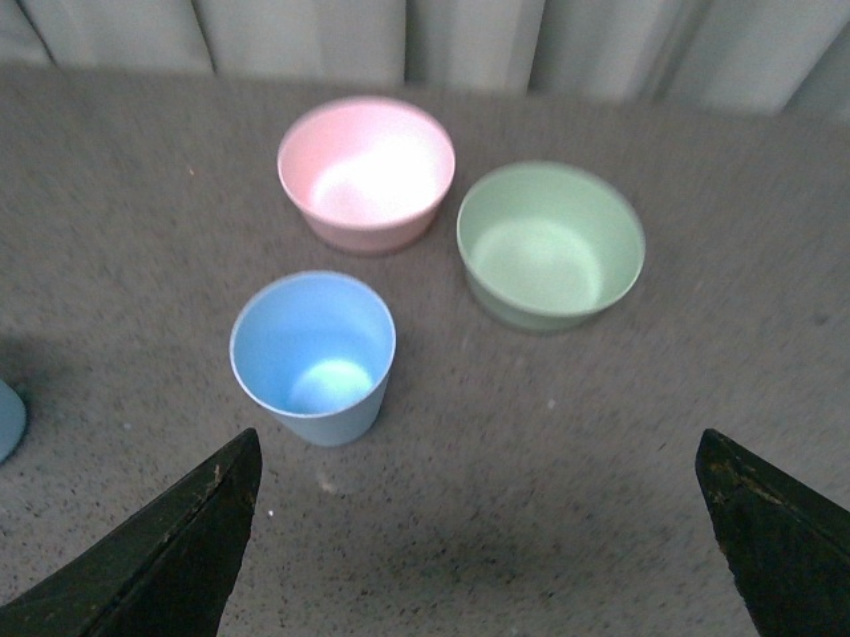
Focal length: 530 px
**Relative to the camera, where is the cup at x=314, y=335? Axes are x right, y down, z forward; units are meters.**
(-0.063, 0.006, 0.299)

